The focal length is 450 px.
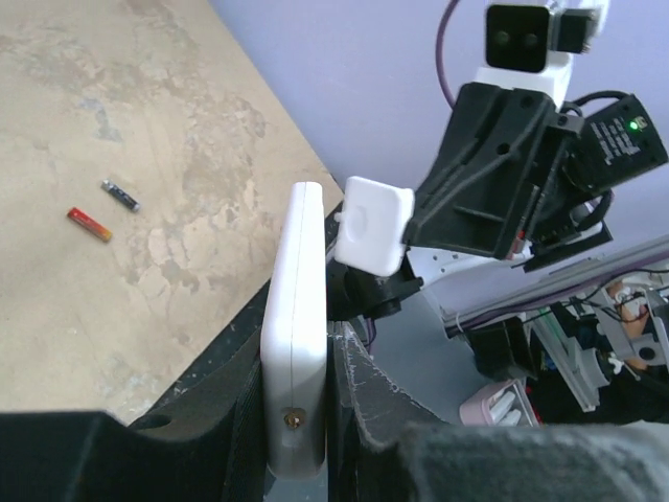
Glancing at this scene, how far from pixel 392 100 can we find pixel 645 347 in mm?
618

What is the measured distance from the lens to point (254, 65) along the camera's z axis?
2.688 feet

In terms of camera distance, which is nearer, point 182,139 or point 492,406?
point 182,139

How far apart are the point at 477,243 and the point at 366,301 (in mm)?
278

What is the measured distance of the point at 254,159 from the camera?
2.186 ft

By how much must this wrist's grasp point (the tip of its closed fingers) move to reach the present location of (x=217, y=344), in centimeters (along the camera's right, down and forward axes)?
(-12.0, 7.8, 34.5)

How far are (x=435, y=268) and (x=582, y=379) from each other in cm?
107.1

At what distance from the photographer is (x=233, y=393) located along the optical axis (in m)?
0.086

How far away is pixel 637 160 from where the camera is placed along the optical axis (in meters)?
0.304

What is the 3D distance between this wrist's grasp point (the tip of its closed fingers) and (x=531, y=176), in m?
0.204

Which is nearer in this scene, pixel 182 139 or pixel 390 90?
pixel 182 139

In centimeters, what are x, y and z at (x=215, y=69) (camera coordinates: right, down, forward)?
(-18.2, -27.7, 68.4)

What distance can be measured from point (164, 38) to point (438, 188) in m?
0.551

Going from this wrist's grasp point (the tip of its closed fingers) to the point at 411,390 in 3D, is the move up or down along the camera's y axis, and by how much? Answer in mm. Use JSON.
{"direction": "down", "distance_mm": 200}

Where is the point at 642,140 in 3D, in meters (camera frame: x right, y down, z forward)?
(0.205, -0.073, 0.299)

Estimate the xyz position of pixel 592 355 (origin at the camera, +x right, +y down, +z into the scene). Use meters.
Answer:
(0.799, 0.323, 1.386)

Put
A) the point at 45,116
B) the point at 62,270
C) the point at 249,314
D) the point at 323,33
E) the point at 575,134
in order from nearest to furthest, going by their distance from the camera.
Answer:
the point at 575,134 < the point at 62,270 < the point at 45,116 < the point at 249,314 < the point at 323,33

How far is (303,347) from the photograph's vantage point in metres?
0.107

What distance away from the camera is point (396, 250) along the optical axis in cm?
23.0

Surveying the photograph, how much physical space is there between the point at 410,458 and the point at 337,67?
80.5 centimetres

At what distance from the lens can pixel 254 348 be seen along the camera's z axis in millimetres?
114

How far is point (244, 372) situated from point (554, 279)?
0.815 metres

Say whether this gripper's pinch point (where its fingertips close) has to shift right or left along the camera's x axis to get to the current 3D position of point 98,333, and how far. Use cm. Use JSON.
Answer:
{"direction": "left", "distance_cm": 20.3}

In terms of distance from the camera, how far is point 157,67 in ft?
1.941

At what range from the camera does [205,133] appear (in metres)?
0.611

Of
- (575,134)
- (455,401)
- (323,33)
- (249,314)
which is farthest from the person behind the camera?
(455,401)
